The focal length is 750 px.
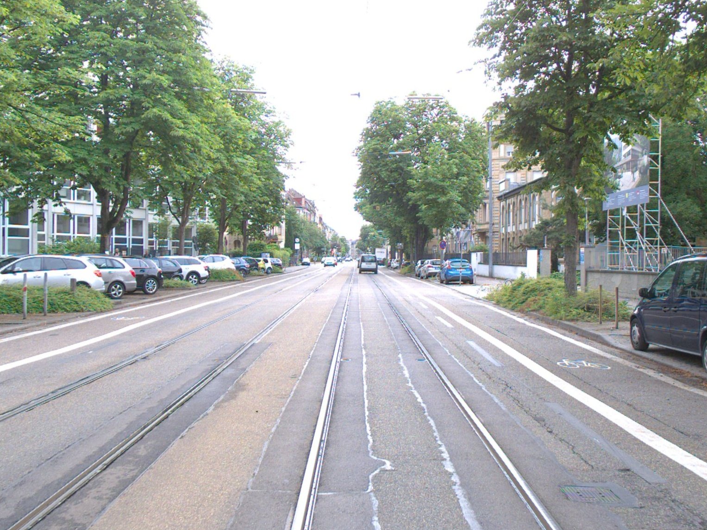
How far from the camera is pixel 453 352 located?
12324 millimetres

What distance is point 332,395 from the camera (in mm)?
8375

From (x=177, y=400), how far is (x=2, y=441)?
225 centimetres

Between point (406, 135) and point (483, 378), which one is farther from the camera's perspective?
point (406, 135)

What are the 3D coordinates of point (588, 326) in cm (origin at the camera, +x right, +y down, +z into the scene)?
(551, 136, 1743)

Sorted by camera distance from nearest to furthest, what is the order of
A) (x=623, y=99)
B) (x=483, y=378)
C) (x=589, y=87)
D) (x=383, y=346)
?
1. (x=483, y=378)
2. (x=383, y=346)
3. (x=589, y=87)
4. (x=623, y=99)

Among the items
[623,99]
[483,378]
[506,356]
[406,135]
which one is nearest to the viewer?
[483,378]

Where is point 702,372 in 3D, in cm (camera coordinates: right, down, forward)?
(524, 154, 1114)

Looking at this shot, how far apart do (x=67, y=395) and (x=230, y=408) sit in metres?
2.10

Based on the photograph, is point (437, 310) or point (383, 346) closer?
point (383, 346)

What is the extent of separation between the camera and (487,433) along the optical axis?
6534 millimetres

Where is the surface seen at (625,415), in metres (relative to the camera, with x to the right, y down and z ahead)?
(2.79, 1.47, 7.61)

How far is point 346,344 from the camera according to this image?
43.8ft

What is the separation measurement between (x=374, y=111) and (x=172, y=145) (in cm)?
4034

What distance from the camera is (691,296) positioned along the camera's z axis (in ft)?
38.9

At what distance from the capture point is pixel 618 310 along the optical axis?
1895 cm

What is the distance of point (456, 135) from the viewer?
67.5 meters

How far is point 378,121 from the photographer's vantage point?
221 feet

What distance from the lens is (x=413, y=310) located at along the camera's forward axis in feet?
71.5

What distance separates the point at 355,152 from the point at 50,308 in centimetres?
4969

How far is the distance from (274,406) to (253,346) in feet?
18.2

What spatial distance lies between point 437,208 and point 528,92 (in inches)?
1131

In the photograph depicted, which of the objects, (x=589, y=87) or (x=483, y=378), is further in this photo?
(x=589, y=87)
